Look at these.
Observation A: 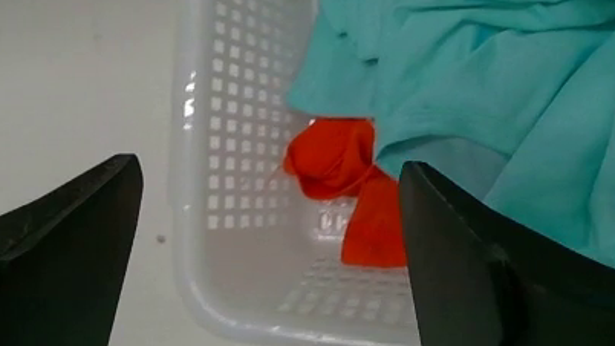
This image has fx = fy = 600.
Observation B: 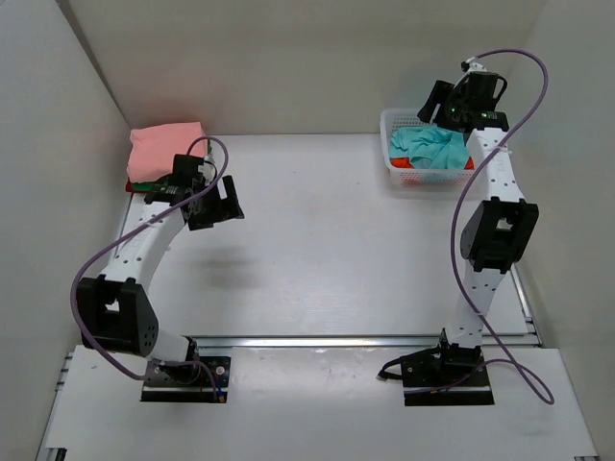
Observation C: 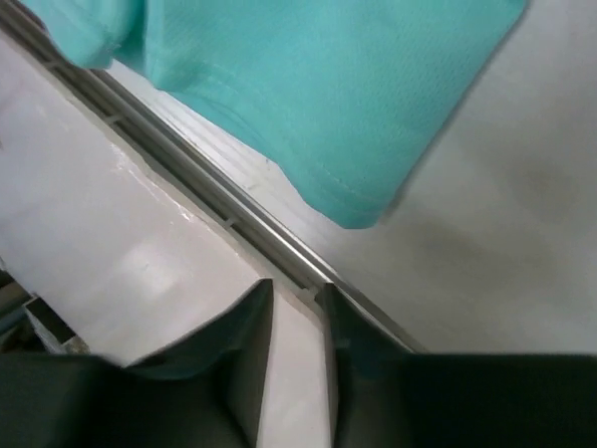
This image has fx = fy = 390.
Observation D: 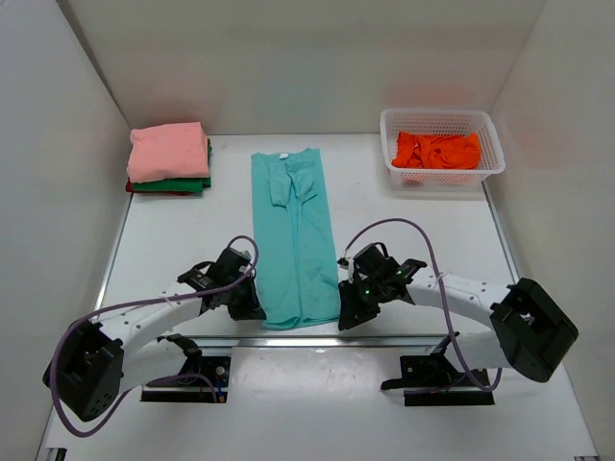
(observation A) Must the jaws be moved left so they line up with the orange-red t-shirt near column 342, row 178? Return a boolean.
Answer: False
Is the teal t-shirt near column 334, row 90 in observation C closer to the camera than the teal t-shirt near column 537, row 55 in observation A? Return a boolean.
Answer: True
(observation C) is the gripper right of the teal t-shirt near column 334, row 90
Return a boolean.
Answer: False
